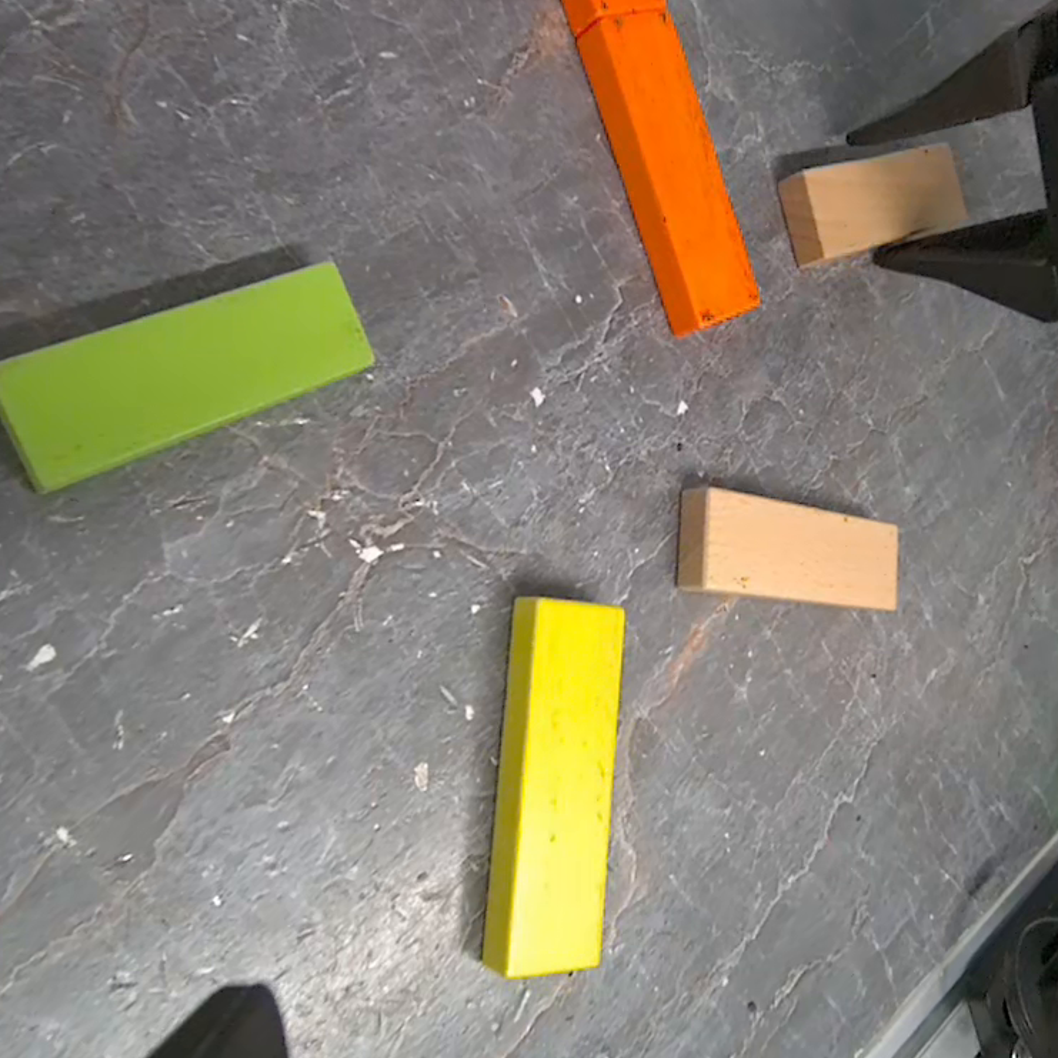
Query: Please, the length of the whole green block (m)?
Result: 0.074
